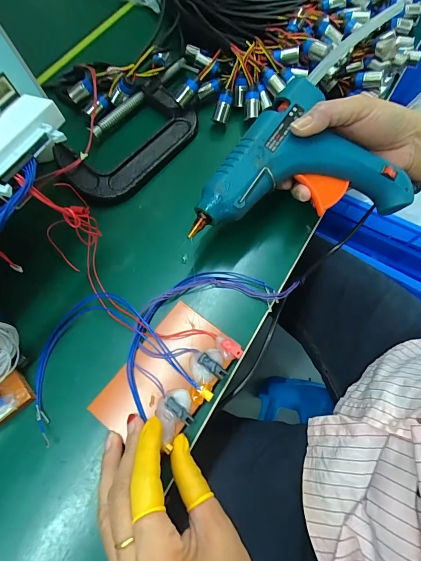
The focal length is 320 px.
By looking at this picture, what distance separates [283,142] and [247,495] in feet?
1.27

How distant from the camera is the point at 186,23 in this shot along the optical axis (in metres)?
0.40

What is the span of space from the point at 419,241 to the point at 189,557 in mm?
669

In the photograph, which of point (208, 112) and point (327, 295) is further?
point (327, 295)

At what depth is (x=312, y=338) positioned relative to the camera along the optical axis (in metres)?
0.52

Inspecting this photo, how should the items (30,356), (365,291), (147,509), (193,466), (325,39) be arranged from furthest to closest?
(365,291) → (325,39) → (30,356) → (193,466) → (147,509)

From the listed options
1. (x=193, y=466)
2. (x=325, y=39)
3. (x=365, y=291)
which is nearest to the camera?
(x=193, y=466)

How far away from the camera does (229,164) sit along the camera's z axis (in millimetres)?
276

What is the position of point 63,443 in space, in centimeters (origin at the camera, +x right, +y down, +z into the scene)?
(-12.4, 13.8, 26.8)

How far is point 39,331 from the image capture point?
29.6 cm

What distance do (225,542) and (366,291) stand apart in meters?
0.40

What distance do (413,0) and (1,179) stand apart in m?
0.56

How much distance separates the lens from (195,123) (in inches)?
14.79

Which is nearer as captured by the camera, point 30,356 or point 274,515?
point 30,356

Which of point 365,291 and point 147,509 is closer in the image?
point 147,509

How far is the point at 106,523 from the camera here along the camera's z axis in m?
0.21

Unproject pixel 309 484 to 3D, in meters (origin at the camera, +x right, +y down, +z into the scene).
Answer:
(0.112, 0.231, 0.361)

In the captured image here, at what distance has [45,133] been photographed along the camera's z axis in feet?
0.74

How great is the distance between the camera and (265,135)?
0.919 feet

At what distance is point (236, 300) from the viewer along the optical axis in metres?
0.31

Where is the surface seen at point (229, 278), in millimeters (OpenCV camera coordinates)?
(19, -2, 314)

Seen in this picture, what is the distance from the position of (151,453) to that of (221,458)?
0.21 metres

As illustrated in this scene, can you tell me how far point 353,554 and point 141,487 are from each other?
0.25 metres
